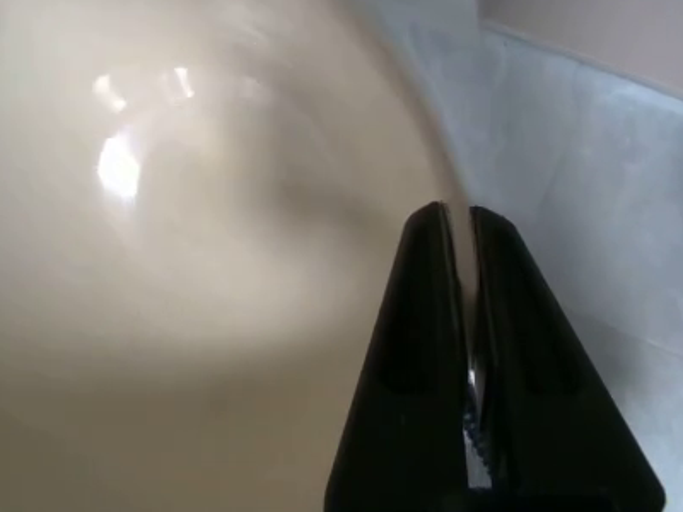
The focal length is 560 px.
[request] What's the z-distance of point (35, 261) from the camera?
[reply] 17.0 centimetres
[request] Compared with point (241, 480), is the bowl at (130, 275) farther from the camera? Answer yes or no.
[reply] yes
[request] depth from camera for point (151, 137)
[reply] 17.0 centimetres
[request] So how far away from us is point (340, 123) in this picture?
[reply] 14.7 centimetres
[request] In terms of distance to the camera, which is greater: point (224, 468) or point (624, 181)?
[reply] point (624, 181)
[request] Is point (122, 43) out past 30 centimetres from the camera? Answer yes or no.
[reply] no
